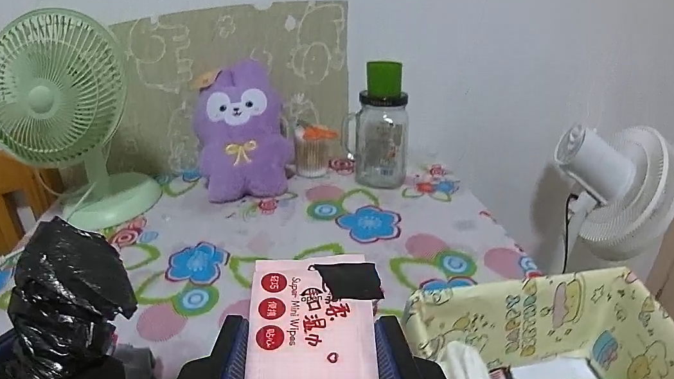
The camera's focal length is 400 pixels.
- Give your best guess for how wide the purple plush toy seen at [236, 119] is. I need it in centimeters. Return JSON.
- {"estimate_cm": 12.4}
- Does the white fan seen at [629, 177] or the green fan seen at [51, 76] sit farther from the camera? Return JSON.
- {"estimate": "white fan"}
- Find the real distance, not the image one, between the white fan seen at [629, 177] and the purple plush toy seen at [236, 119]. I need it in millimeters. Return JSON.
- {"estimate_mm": 714}
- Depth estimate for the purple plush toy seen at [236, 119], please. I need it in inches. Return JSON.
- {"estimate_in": 21.8}
